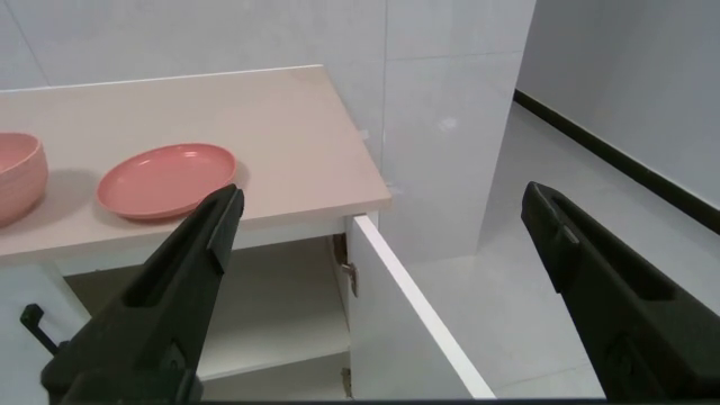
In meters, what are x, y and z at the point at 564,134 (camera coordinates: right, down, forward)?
(1.124, -0.371, 1.917)

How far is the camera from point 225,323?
2.424 feet

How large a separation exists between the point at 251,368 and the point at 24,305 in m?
0.359

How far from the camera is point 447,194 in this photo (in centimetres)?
131.9

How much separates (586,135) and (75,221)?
2080 mm

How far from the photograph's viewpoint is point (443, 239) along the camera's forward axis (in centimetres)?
140.7

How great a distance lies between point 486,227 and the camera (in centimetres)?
146.3

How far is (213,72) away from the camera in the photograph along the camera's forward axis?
0.907 m

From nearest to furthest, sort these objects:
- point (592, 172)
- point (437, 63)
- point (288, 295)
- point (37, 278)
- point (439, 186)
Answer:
1. point (37, 278)
2. point (288, 295)
3. point (437, 63)
4. point (439, 186)
5. point (592, 172)

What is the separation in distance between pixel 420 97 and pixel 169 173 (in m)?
0.761

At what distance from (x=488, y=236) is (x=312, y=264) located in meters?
0.856

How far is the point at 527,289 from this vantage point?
124.7 cm

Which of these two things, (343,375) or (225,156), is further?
(343,375)

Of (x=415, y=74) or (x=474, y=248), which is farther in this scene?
(x=474, y=248)

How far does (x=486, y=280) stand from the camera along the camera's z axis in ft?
4.180

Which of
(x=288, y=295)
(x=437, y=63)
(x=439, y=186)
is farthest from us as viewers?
(x=439, y=186)

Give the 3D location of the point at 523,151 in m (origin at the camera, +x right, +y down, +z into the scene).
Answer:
(0.856, -0.265, 1.817)

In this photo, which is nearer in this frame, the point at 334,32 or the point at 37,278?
the point at 37,278

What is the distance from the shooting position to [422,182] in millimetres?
1266

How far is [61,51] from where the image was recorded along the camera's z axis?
81.9 cm

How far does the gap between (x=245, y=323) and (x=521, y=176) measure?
141.6cm

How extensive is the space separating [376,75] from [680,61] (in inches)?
48.29

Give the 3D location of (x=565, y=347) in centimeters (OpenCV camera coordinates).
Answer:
(64.9, 43.8, 110.0)
